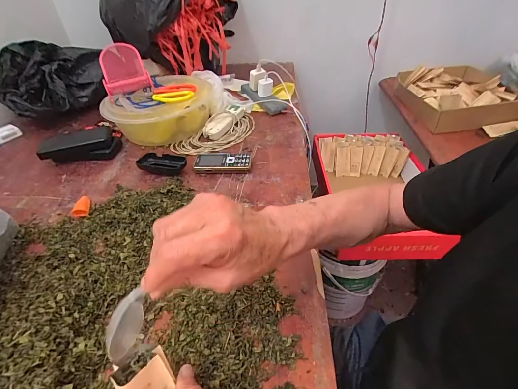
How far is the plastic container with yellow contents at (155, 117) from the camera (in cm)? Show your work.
Edge pixels: (106, 120), (208, 81)
Real size ≈ 29.1 cm
Size in the image = √((208 - 106)² + (120 - 81)²) = 109 px
Focal length ≈ 280 px
Distance = focal length · real size / size in the image = 280 · 29.1 / 109 = 74.8 cm
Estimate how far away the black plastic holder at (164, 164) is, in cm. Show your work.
Edge pixels: (135, 161), (185, 167)
Real size ≈ 11.2 cm
Size in the image = √((185 - 135)² + (167 - 161)²) = 50 px
Distance = focal length · real size / size in the image = 280 · 11.2 / 50 = 62.7 cm
